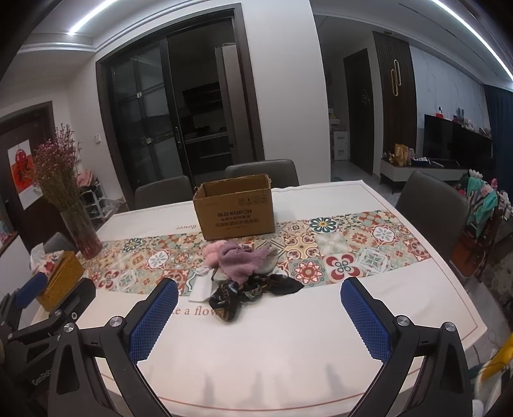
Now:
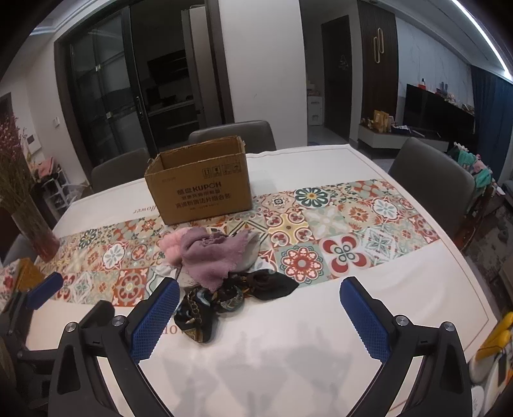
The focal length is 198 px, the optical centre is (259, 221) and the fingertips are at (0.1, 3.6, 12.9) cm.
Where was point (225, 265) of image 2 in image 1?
[250, 266]
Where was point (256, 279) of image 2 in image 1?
[272, 279]
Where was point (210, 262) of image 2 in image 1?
[240, 264]
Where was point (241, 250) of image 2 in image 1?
[263, 257]
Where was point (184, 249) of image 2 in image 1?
[221, 254]
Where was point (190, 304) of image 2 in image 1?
[223, 290]
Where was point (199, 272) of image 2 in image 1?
[231, 270]
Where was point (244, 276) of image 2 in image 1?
[263, 277]
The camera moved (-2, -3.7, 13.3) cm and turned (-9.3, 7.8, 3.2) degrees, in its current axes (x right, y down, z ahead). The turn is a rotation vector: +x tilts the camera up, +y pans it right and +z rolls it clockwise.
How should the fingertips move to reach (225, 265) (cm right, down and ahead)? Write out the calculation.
Same point in image 1: (250, 266)
Lens distortion: small
Without the rotation = (250, 266) rotated by (9.3, -7.8, -3.2) degrees = (225, 235)
Parallax in y = 235 - 265 = -30 px
Pixels from centre = 235 - 221 = 14 px
Depth = (focal length * move down - pixels from centre * move ahead) / parallax = (198 * (-3.7) - 14 * 13.3) / (-30) = (-732.6 - 186.2) / (-30) = -918.8 / (-30) = 30.6 cm
Right of the camera ≈ -5.5 cm
Down from the camera ≈ 7.1 cm
From the fingertips = (right, down, depth) - fingertips = (-5.5, 7.1, 30.6) - (0.1, 3.6, 12.9) = (-5.6, 3.5, 17.7) cm
If I closed now, would that point be between the fingertips? no
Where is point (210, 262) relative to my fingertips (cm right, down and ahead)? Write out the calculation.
Same point in image 1: (240, 264)
Lens distortion: small
Without the rotation = (240, 264) rotated by (9.3, -7.8, -3.2) degrees = (215, 233)
Parallax in y = 233 - 262 = -29 px
Pixels from centre = 233 - 221 = 12 px
Depth = (focal length * move down - pixels from centre * move ahead) / parallax = (198 * (-3.7) - 12 * 13.3) / (-29) = (-732.6 - 159.6) / (-29) = -892.2 / (-29) = 30.8 cm
Right of the camera ≈ -7.9 cm
Down from the camera ≈ 6.7 cm
From the fingertips = (right, down, depth) - fingertips = (-7.9, 6.7, 30.8) - (0.1, 3.6, 12.9) = (-8.0, 3.1, 17.9) cm
If I closed now, would that point be between the fingertips? no
